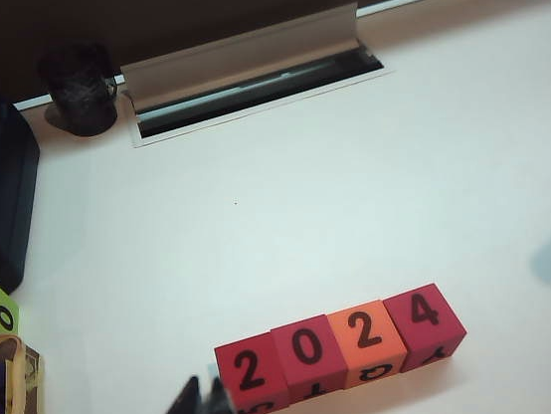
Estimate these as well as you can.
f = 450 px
1. which is tinier in reality, the red block seen at column 311, row 357 or the black mug?
the red block
2. which direction does the black mug need to be dragged to reach the pinkish-red block seen at column 431, row 329, right or left?
right
3. For a robot that picked up the orange block seen at column 373, row 349, which way would it carry it to reach the black mug, left or right in the frame?
left
4. To reach the red block seen at column 311, row 357, does the pinkish-red block seen at column 431, row 329 need to go left or right, judging by the image?
left
5. With the camera as the reference point, is the orange block seen at column 373, row 349 closer or farther than the black mug?
closer
6. Judging by the image, which way, down or up, should the pinkish-red block seen at column 431, row 329 go to reach the black mug?
up
7. What vertical direction in the picture is the red block seen at column 311, row 357 from the black mug, up or down?
down
8. Does the width of the orange block seen at column 373, row 349 exceed 3 cm?
yes
